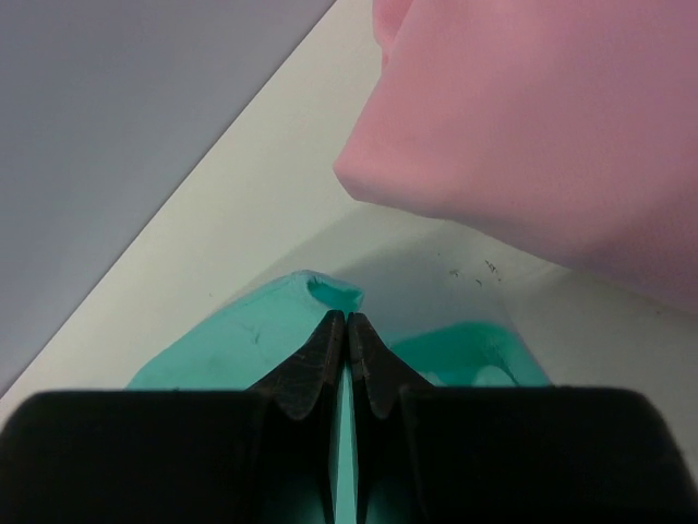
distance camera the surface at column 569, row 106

About 13.1 centimetres from the camera.

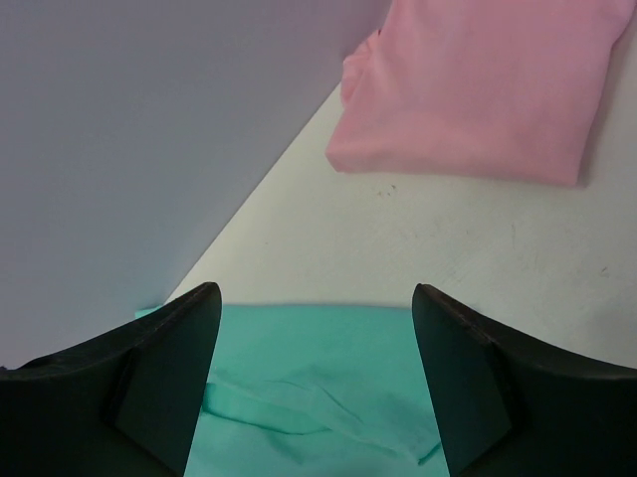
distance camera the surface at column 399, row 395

About 32.7 centimetres from the camera.

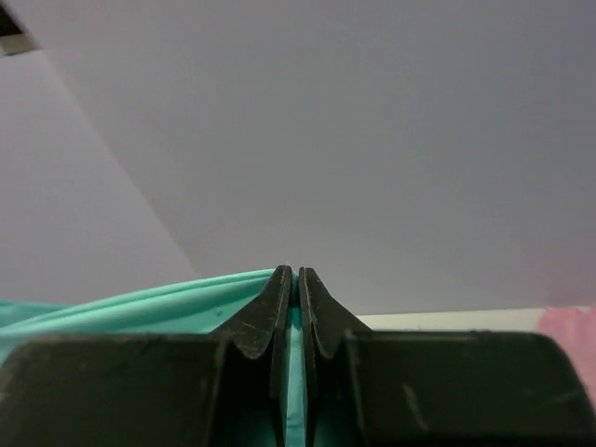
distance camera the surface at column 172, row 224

About 102.7 centimetres from the camera.

